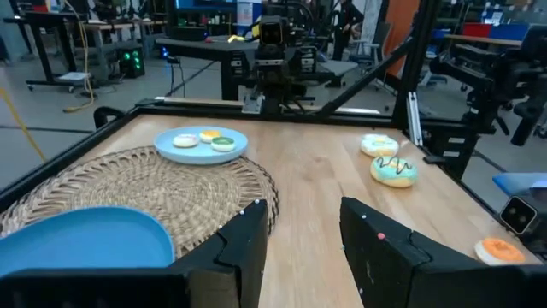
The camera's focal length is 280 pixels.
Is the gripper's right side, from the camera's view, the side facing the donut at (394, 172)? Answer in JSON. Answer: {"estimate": "yes"}
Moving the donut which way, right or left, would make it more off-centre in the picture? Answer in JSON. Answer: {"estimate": "right"}
